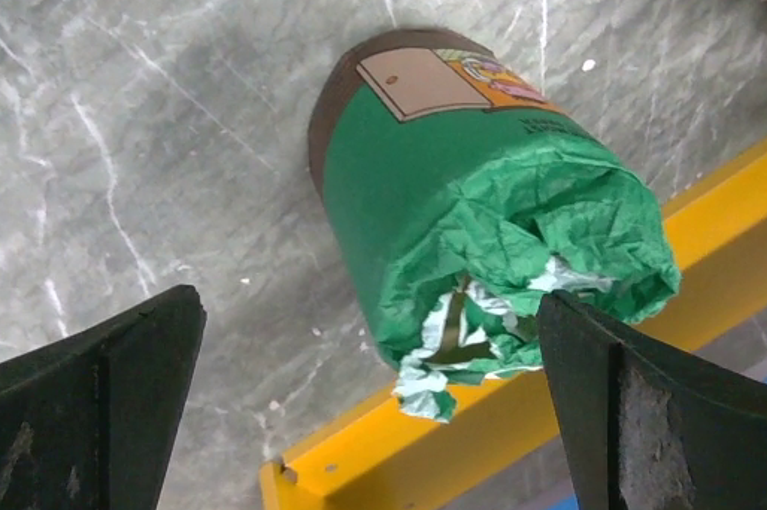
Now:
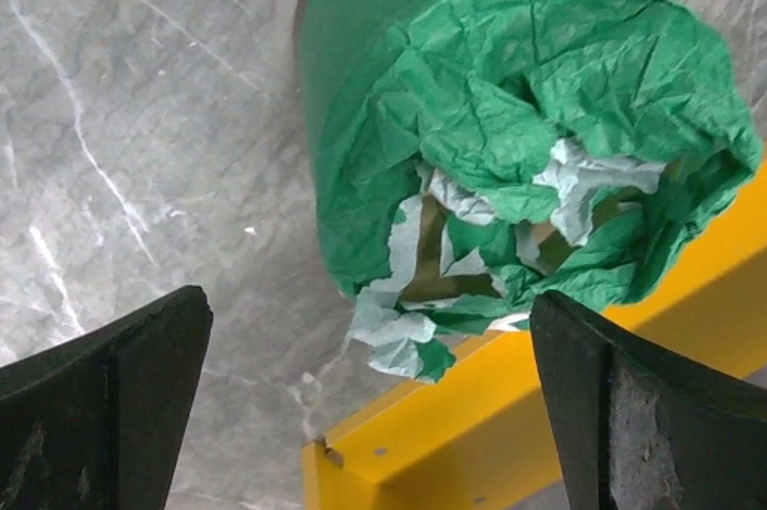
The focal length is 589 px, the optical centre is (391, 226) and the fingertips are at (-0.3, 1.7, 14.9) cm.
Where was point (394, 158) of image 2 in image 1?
[445, 271]
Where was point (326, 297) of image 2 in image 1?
[300, 336]
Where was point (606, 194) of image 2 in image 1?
[574, 290]
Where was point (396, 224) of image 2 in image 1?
[434, 311]
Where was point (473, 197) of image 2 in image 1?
[496, 298]
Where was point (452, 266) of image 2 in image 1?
[467, 338]
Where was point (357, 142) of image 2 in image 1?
[416, 257]
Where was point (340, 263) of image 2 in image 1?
[389, 337]
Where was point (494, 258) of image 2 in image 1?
[491, 329]
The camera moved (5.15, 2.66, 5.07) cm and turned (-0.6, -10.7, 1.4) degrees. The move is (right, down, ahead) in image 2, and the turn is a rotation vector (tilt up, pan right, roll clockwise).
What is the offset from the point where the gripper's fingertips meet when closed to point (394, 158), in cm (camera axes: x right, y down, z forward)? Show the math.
In image 1: (445, 271)
Lens distortion: small
Corrected for the turn = (445, 271) rotated by (0.6, 10.7, -1.4) degrees = (560, 264)
Parallax in x = 560 - 394 = 166 px
Pixels from centre = 560 - 391 = 169 px
Depth = (focal length · move right - pixels from centre · move ahead) / parallax = (589 · 5.15 - 169 · 5.07) / 166 = (3033.35 - 856.83) / 166 = 2176.52 / 166 = 13.1 cm
Right of the camera = (x - centre x) · depth / focal length = (394 - 391) · 13.1 / 589 = 0.1 cm
Down from the camera = (y - centre y) · depth / focal length = (158 - 226) · 13.1 / 589 = -1.5 cm
Offset = (right, down, depth) - fingertips = (0.1, -1.5, 13.1) - (-0.3, 1.7, 14.9) = (0.4, -3.2, -1.8) cm
Is that point where the fingertips would close? no
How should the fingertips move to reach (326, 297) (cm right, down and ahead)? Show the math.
In image 1: (300, 336)
Lens distortion: small
Corrected for the turn = (300, 336) rotated by (0.6, 10.7, -1.4) degrees = (413, 329)
Parallax in x = 413 - 326 = 87 px
Pixels from centre = 413 - 391 = 22 px
Depth = (focal length · move right - pixels from centre · move ahead) / parallax = (589 · 5.15 - 22 · 5.07) / 87 = (3033.35 - 111.54) / 87 = 2921.81 / 87 = 33.6 cm
Right of the camera = (x - centre x) · depth / focal length = (326 - 391) · 33.6 / 589 = -3.7 cm
Down from the camera = (y - centre y) · depth / focal length = (297 - 226) · 33.6 / 589 = 4.1 cm
Offset = (right, down, depth) - fingertips = (-3.7, 4.1, 33.6) - (-0.3, 1.7, 14.9) = (-3.4, 2.4, 18.7) cm
Is that point where the fingertips would close? no
